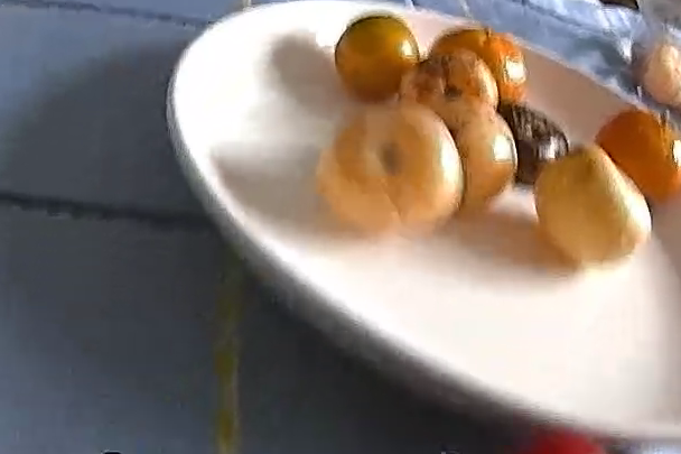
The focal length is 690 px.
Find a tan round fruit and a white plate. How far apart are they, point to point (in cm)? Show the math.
Tan round fruit: pixel (389, 170), depth ≈ 20.8 cm
White plate: pixel (674, 342), depth ≈ 22.7 cm
Difference across the image ≈ 12.6 cm
Depth difference = 22.7 − 20.8 = 1.9 cm
Straight-line distance = √(difference across the image² + depth difference²) = √(12.6² + 1.9²) = 12.7 cm
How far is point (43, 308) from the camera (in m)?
0.188
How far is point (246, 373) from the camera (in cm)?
18.8
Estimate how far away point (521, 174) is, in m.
0.264
